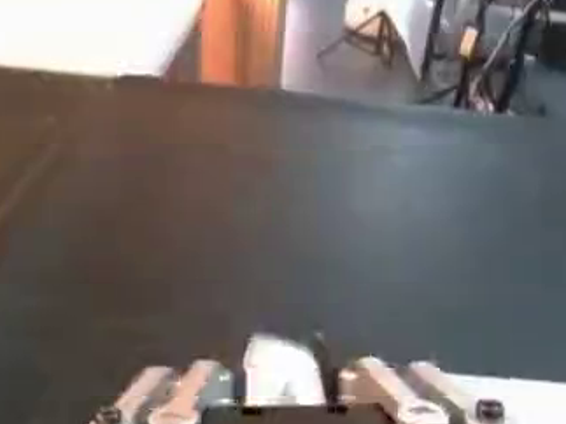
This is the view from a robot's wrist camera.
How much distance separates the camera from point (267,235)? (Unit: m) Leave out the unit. 0.350
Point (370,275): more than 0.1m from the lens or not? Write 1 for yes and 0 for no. 1
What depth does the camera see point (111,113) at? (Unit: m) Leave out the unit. 0.484
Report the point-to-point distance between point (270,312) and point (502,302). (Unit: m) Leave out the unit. 0.126
